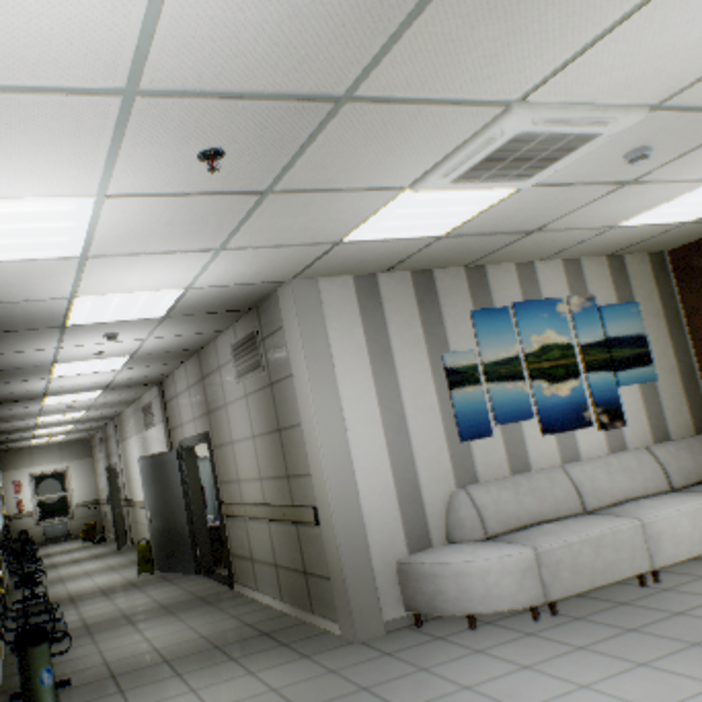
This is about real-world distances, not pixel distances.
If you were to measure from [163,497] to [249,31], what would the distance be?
958 cm

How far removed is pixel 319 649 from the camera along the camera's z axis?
5669 millimetres

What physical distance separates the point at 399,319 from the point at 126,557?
10348mm

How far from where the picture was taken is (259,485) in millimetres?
7486

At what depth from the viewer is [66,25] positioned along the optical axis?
2.14 m

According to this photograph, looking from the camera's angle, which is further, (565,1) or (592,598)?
(592,598)

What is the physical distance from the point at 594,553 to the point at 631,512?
83 cm

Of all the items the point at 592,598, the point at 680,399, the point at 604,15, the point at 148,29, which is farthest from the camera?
the point at 680,399

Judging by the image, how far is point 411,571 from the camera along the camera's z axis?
5890 millimetres

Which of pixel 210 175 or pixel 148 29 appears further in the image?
pixel 210 175

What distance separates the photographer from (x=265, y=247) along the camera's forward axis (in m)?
5.05

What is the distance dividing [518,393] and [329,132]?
443 cm

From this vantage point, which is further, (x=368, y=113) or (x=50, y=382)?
(x=50, y=382)

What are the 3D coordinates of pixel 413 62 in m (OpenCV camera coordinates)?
(0.24, -1.25, 2.96)

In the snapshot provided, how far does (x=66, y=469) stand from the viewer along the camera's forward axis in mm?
21057

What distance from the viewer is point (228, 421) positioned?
8212 mm

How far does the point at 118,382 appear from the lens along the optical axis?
1032 cm

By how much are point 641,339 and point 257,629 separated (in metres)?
5.37

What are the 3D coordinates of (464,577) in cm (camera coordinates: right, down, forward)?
(90, 189, 564)

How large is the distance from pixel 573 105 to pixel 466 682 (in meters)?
3.66

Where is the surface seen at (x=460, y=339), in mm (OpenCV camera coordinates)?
(1056, -107, 6973)

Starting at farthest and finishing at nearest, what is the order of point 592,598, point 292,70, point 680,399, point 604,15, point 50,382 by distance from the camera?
1. point 50,382
2. point 680,399
3. point 592,598
4. point 604,15
5. point 292,70

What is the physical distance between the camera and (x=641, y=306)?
8282 millimetres
